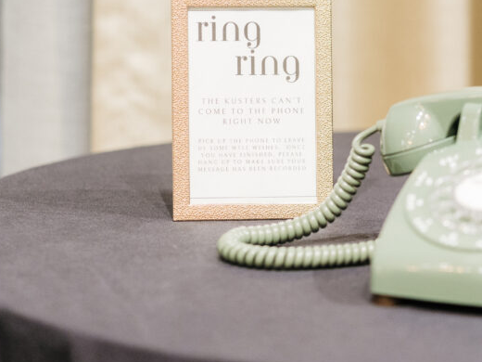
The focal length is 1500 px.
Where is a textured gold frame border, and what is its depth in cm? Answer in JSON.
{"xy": [183, 96], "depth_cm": 122.9}
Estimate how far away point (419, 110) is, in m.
1.173
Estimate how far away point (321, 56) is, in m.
1.238
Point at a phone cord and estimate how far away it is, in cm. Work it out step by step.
Position in the image: (307, 225)
Endpoints: (248, 266), (381, 128)
Span in pixels = √((381 - 248)² + (266 - 128)²) = 192 px
True span ≈ 14.5 cm
Distance from the camera = focal length · true span / span in pixels = 1500 · 14.5 / 192 = 113.3 cm
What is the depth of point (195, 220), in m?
1.222
